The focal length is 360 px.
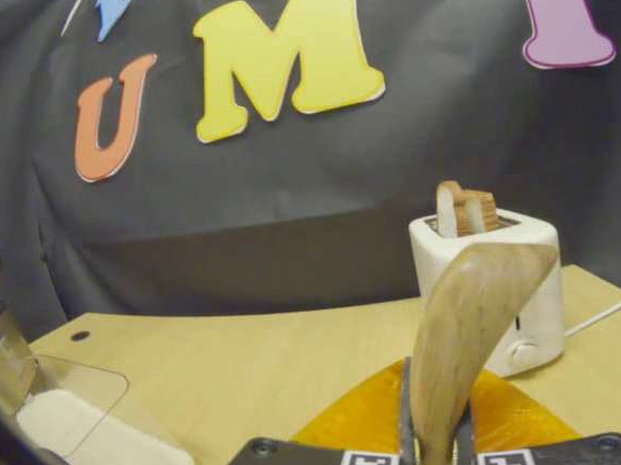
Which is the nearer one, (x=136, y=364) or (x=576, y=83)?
(x=576, y=83)

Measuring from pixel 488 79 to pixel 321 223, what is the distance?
0.355m

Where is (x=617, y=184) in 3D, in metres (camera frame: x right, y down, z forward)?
(0.464, -0.090, 0.393)

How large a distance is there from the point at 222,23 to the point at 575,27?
62.8 cm

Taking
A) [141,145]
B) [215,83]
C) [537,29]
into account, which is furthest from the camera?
[141,145]

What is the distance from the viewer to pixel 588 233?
17.58 inches

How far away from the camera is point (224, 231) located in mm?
629

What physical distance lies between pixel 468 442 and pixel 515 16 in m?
0.578

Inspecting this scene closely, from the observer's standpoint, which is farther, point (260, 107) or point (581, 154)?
point (260, 107)

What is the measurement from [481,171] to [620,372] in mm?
365

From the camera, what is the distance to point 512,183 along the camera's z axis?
0.457 metres

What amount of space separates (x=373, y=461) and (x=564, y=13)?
2.030 feet

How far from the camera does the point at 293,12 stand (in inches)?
20.27

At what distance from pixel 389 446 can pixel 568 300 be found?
439mm

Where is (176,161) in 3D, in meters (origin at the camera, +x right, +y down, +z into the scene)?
(-0.273, -0.151, 0.656)

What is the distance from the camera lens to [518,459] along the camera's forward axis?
0.057 metres

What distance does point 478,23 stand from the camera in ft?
1.303

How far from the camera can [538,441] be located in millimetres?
66

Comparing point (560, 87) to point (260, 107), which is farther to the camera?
point (260, 107)

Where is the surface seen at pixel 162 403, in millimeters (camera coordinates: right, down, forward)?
(-210, 235, 373)

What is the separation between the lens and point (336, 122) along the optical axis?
51.7 cm

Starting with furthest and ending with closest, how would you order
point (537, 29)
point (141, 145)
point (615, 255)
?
point (141, 145), point (615, 255), point (537, 29)

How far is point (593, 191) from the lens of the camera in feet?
1.370
